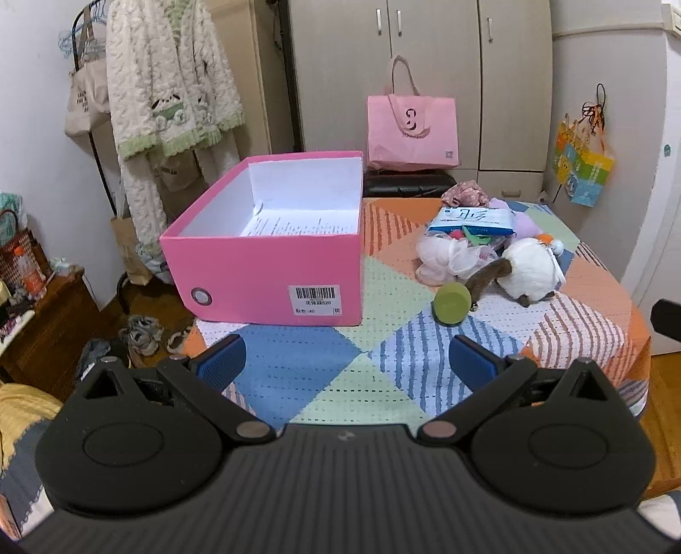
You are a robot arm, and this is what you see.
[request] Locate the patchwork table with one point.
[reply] (298,383)
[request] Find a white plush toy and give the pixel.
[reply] (532,272)
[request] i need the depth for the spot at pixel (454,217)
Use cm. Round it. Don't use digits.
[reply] Forty-two centimetres.
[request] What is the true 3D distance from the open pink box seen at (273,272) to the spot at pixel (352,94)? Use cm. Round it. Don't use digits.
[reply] Ninety-eight centimetres.
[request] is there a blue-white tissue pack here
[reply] Yes.
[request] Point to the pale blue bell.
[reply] Not in view.
